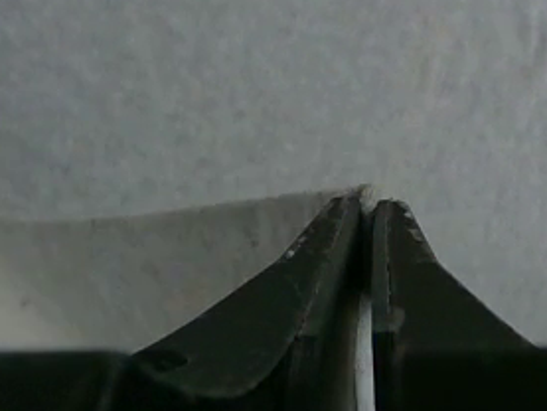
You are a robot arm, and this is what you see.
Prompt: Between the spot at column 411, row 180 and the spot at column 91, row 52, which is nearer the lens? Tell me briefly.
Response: The closer one is the spot at column 91, row 52.

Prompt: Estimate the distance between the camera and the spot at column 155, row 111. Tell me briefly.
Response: I'd say 32.1 centimeters.

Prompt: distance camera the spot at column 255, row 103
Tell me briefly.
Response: Maybe 34.7 centimeters.

